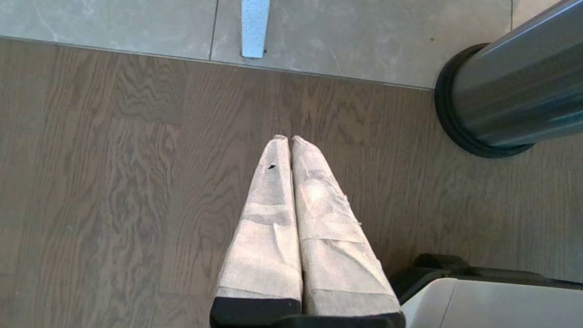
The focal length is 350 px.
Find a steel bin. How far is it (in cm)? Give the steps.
Location: (521, 97)
Opposite edges: (511, 31), (567, 135)
Size in the image = √((567 - 511)² + (135 - 31)²) = 118 px
Physical size ≈ 18.1 cm
Distance = focal length × physical size / size in the image = 350 × 18.1 / 118 = 53.7 cm
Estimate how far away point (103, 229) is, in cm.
65.0
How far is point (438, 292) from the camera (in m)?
0.414
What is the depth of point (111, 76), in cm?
68.4
